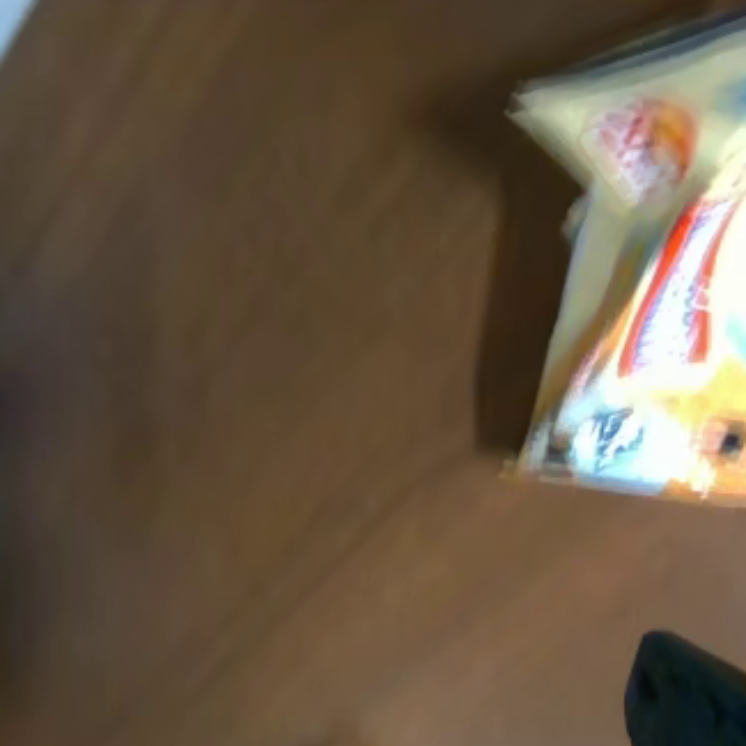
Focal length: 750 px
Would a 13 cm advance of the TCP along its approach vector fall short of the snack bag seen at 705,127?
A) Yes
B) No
A) Yes
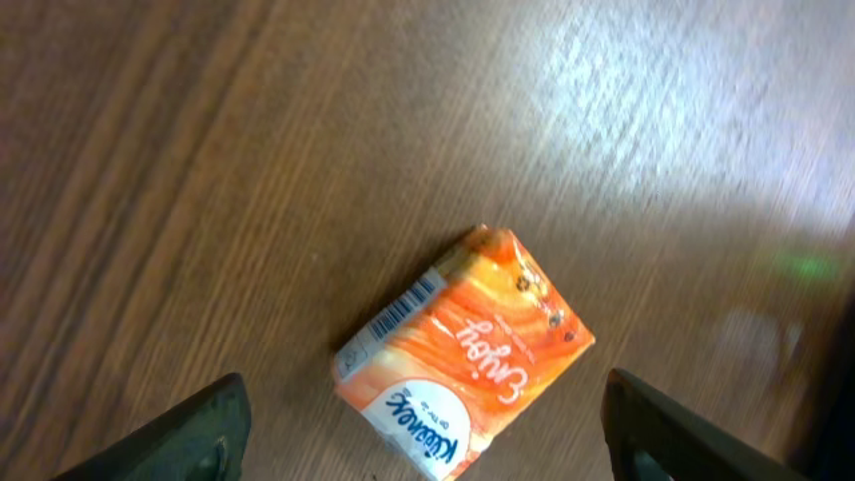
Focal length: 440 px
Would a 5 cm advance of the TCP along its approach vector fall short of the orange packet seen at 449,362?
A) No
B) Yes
A) No
